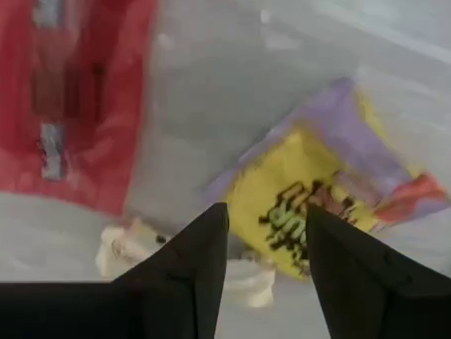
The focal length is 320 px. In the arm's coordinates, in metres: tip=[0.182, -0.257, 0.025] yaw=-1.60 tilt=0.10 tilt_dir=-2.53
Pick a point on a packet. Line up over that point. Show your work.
Packet: at (62, 28)
Going straight down, the gripper lands at: (263, 186)
Error right in the image: about -0.068 m
Error up in the image: about 0.057 m
Image right, in the arm's axes = (cos(yaw), sin(yaw)) = (cos(-1.60), sin(-1.60)) = (-0.029, -1.000)
Image up, in the arm's axes = (-sin(yaw), cos(yaw)) = (1.000, -0.029)
Move = error right * image right + error up * image up = -0.068 * (-0.029, -1.000) + 0.057 * (1.000, -0.029) = (0.059, 0.066) m
Goal = tip + move = (0.182, -0.257) + (0.059, 0.066) = (0.241, -0.191) m
Distance to move = sqrt(0.059^2 + 0.066^2) = 0.089 m
Lined up before moving (within 0.02 m)? 0.089 >= 0.02, so no
